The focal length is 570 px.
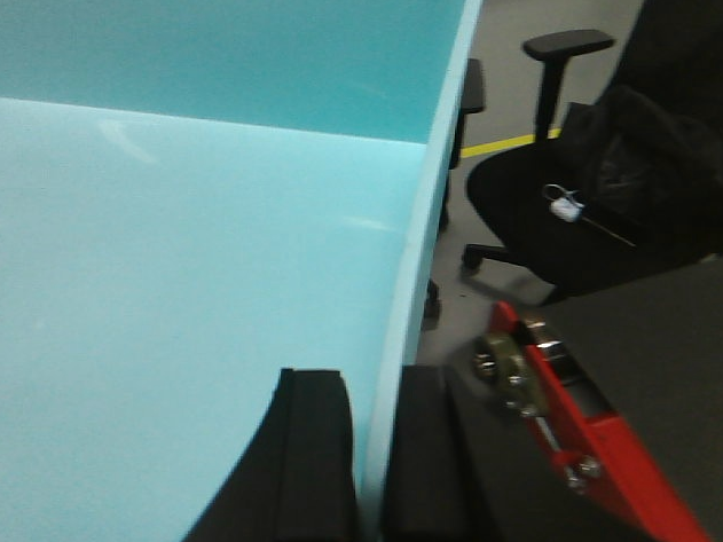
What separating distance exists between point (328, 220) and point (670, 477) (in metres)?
0.395

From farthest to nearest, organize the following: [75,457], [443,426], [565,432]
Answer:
1. [565,432]
2. [75,457]
3. [443,426]

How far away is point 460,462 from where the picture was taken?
89mm

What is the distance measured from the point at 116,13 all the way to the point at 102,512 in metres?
0.189

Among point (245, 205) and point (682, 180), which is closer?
point (245, 205)

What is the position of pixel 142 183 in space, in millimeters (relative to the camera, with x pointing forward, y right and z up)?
(241, -93, 37)

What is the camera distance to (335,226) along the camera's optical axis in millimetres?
239

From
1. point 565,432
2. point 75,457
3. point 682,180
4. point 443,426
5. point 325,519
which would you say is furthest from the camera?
point 682,180

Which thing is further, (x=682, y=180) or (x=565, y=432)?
(x=682, y=180)

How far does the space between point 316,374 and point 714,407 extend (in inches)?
20.76

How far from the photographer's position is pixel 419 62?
22.2cm

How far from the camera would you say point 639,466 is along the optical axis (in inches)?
18.62

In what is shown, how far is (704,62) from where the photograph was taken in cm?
102.6

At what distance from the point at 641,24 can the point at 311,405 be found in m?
1.263

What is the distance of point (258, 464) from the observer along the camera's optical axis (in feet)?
0.274

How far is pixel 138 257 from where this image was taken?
0.773 feet

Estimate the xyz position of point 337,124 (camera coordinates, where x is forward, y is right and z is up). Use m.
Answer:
(0.241, -0.010, 0.063)

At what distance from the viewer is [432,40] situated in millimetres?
218

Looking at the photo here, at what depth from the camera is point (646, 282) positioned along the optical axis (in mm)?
640

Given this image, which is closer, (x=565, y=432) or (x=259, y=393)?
(x=259, y=393)

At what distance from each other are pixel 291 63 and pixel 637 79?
102.5 centimetres

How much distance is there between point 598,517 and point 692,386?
540 mm

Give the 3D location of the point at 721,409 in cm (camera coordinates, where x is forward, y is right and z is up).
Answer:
(50.9, 31.8, -12.3)
